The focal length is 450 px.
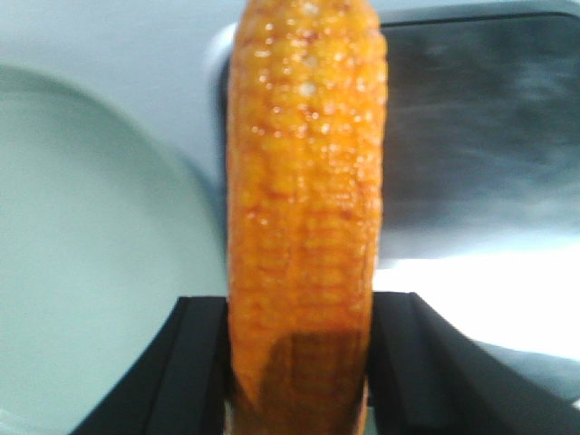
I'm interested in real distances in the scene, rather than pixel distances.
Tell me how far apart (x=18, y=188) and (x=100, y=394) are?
107 millimetres

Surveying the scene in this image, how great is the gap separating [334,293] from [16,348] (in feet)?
0.659

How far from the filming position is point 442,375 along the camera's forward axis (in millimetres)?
87

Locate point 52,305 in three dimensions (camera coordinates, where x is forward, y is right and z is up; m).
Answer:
(0.218, -0.114, -0.048)

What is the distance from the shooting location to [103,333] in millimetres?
215

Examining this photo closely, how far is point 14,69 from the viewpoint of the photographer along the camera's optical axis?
18.8 cm

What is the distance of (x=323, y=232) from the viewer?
9.2 cm

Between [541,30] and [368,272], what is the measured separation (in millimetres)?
110

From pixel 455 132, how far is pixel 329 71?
83mm

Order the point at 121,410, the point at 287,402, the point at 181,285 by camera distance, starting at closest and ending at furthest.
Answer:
1. the point at 121,410
2. the point at 287,402
3. the point at 181,285

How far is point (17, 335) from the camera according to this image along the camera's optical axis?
0.223 m

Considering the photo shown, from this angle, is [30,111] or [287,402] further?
[30,111]

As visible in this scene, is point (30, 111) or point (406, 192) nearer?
point (406, 192)

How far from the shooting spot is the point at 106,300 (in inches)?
8.36

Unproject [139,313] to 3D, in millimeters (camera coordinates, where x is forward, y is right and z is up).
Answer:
(211, -69, -50)

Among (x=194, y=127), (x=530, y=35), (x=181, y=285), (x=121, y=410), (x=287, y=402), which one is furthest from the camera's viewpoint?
(x=181, y=285)

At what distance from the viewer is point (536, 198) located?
15.6cm

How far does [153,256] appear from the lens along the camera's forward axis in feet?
0.672

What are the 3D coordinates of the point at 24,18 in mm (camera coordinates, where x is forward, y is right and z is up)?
(191, -112, 80)

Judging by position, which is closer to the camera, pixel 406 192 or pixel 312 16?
pixel 312 16

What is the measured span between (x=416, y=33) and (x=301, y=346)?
0.113m

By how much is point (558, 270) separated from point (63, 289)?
0.211 meters

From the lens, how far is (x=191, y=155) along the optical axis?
0.184 meters
